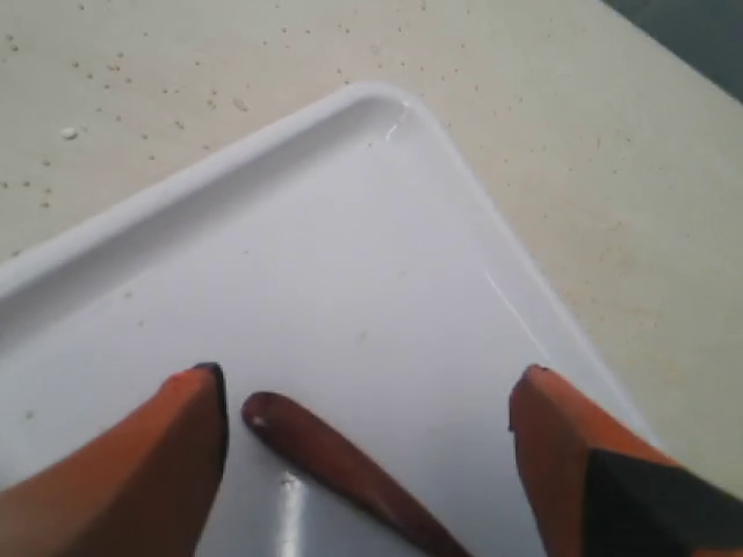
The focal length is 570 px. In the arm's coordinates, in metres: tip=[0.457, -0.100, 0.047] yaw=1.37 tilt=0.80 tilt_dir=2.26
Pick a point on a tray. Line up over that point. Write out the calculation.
Tray: at (333, 258)
Spot straight below the gripper: (281, 400)
Offset right in the picture: about 0.022 m
Offset up in the picture: about 0.045 m
Picture right, in the arm's axes = (cos(yaw), sin(yaw)) = (cos(1.37), sin(1.37)) = (0.199, 0.980)
Picture up, in the arm's axes = (-sin(yaw), cos(yaw)) = (-0.980, 0.199)
Move = offset right * picture right + offset up * picture up = 0.022 * (0.199, 0.980) + 0.045 * (-0.980, 0.199) = (-0.040, 0.031) m
Target = tip + move = (0.457, -0.100) + (-0.040, 0.031) = (0.417, -0.069) m
Distance to move = sqrt((-0.040)^2 + 0.031^2) = 0.051 m
Lined up before the move (within 0.02 m)? 0.051 >= 0.02, so no
